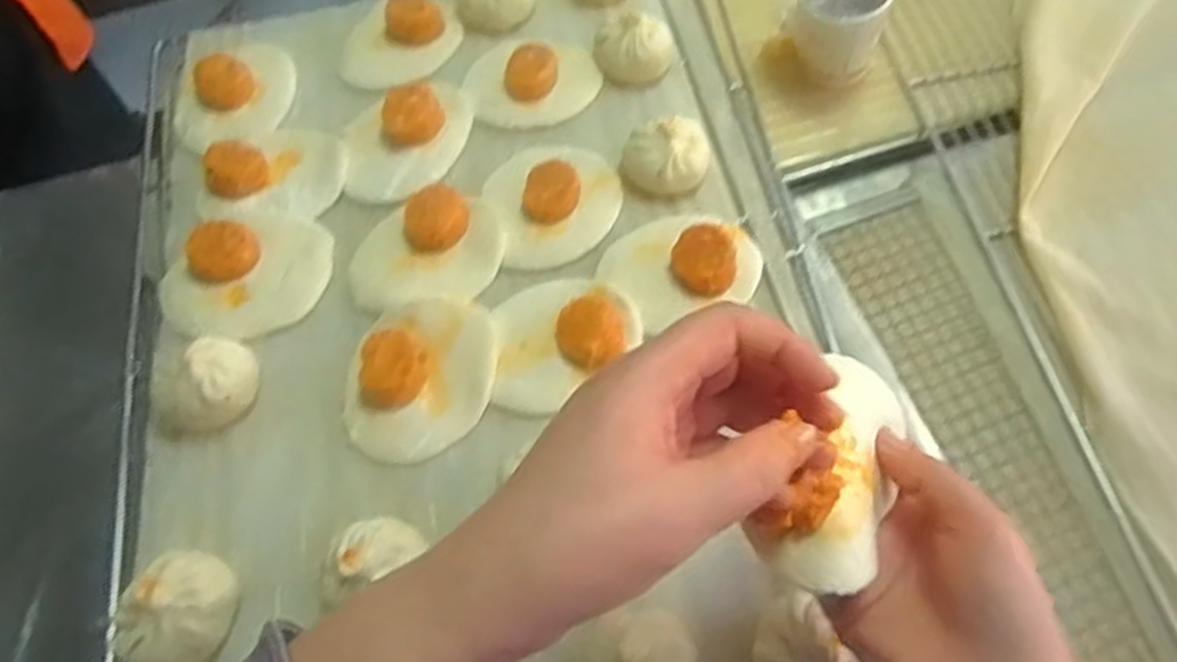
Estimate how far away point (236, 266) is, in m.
0.536
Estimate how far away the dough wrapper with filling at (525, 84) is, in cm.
62.9
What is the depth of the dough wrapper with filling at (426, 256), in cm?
55.6
